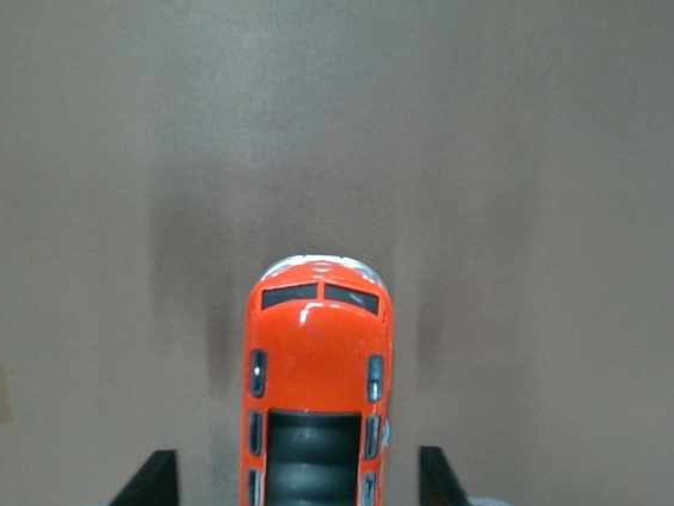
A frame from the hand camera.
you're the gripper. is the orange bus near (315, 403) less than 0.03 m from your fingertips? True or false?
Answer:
false
